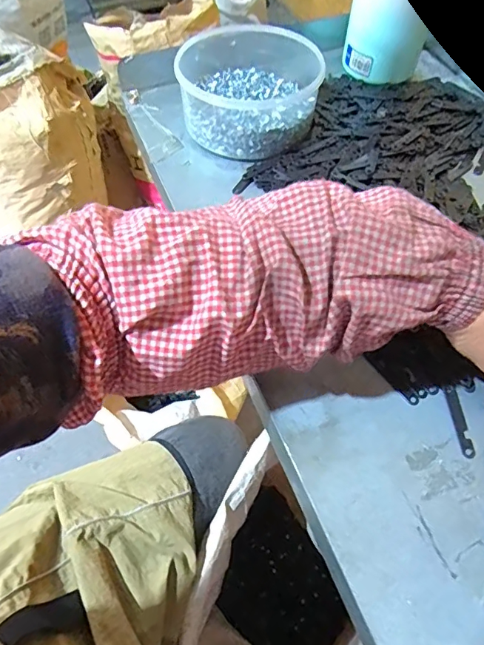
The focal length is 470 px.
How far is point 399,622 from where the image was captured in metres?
0.261

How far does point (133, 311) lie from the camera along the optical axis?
23.7cm

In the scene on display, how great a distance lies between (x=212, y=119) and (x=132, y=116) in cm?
11.8

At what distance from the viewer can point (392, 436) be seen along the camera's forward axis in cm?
32.2

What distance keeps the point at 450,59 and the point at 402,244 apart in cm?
48.3

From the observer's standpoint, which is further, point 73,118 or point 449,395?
point 73,118

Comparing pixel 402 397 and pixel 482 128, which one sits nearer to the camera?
pixel 402 397

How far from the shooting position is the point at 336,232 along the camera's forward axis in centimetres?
25.9

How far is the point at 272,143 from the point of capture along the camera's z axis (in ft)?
1.566

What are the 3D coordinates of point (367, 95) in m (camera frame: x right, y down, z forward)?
(0.147, -0.266, 0.546)

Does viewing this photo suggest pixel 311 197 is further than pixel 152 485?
No

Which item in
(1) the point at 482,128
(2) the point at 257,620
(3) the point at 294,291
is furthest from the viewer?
(2) the point at 257,620

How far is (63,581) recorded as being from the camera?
1.467 ft

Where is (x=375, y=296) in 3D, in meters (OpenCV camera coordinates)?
(0.071, -0.014, 0.247)

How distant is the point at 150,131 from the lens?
51.8cm

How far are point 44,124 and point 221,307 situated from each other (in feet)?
3.390

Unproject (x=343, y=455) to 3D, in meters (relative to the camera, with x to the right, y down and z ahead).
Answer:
(0.069, 0.090, 0.315)

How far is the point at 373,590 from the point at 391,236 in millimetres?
202

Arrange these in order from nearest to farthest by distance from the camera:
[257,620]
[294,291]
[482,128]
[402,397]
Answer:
[294,291] → [402,397] → [482,128] → [257,620]

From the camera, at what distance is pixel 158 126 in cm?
52.3

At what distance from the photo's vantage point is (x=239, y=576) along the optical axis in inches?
33.54

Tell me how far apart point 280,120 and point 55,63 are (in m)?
0.863

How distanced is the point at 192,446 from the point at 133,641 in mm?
224
